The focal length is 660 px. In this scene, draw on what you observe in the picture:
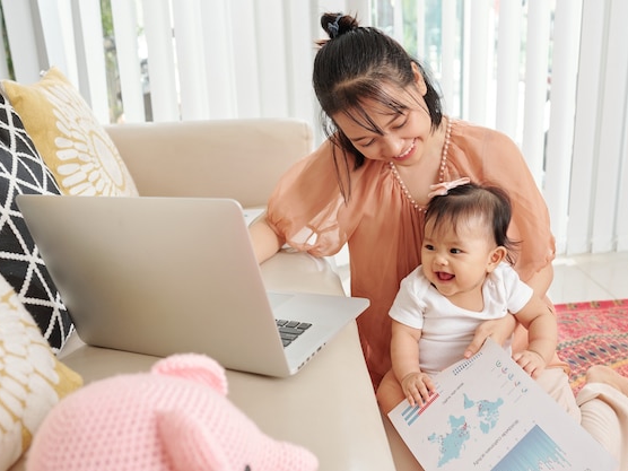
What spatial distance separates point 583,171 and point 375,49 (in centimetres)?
155

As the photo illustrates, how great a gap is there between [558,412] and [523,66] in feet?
5.44

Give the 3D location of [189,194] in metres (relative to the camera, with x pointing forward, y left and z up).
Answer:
(1.55, 0.30, 0.10)

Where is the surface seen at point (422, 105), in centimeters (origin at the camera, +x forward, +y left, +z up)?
(108, -18, 21)

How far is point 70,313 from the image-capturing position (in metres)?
0.91

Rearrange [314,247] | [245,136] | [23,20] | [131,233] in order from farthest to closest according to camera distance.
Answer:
1. [23,20]
2. [245,136]
3. [314,247]
4. [131,233]

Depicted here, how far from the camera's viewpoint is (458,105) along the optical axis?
227cm

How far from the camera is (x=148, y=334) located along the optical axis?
839mm

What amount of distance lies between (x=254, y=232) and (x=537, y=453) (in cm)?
61

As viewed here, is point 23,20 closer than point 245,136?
No

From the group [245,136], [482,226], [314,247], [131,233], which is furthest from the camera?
[245,136]

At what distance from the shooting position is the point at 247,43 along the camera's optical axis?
83.4 inches

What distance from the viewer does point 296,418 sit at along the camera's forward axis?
0.71 m

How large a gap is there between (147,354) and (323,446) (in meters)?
0.32

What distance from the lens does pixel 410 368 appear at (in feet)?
3.39

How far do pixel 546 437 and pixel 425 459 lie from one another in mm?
158

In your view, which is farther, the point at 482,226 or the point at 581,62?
the point at 581,62

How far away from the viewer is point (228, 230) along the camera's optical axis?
2.19 feet

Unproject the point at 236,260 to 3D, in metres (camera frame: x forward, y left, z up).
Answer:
(0.69, 0.08, -0.03)

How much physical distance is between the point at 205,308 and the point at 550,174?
1.87 meters

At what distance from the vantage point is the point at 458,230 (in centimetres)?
102

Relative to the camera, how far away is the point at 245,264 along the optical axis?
0.69 m
